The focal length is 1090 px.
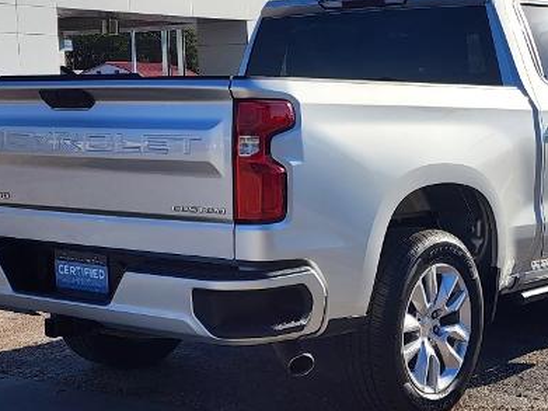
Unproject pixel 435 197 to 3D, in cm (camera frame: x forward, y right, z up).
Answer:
(523, 78, 4)

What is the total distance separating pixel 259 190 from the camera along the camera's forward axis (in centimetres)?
414

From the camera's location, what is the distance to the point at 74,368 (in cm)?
612

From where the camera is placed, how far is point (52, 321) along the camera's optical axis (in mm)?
5059

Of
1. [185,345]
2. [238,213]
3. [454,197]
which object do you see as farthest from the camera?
[185,345]

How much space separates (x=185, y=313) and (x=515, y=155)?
6.75 feet

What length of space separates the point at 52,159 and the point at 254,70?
7.28ft

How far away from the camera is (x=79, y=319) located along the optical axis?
482 cm

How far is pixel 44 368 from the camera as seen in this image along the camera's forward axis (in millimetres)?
6115

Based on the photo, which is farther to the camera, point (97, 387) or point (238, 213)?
point (97, 387)

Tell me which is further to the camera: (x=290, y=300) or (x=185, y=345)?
(x=185, y=345)

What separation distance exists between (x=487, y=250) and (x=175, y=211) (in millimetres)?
1800

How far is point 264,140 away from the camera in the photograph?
163 inches

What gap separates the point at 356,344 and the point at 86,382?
1819 millimetres

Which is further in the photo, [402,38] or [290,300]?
[402,38]

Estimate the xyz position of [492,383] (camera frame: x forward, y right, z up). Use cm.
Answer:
(557, 113, -92)

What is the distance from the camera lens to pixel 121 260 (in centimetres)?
454

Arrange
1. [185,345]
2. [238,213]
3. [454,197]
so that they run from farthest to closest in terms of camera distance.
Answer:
[185,345] > [454,197] > [238,213]

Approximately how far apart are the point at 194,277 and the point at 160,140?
1.85ft

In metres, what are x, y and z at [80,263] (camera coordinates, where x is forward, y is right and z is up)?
(4.69, -0.83, -0.25)

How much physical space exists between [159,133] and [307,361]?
1.10 metres

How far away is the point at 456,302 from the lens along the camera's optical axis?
508 cm

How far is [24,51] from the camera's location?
26.1 meters
